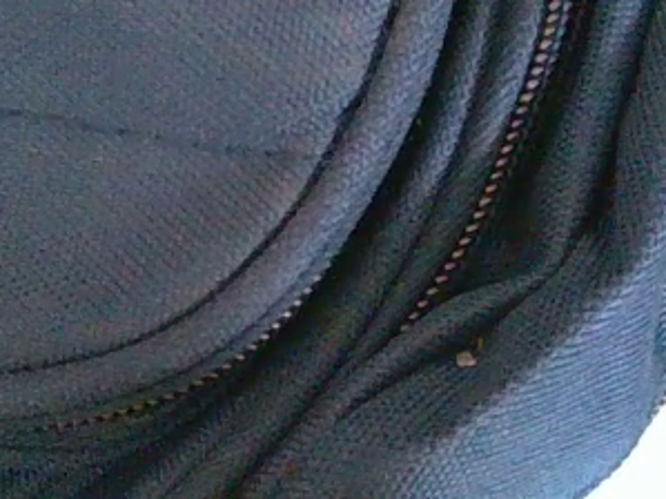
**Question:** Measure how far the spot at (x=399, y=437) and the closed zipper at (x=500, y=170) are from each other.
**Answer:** Approximately 3.0 cm.

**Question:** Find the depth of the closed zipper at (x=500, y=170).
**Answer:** I'd say 9.3 cm.

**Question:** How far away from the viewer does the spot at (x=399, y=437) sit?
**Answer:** The depth is 8.4 cm.

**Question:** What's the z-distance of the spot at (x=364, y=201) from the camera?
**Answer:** Close to 8.7 cm.

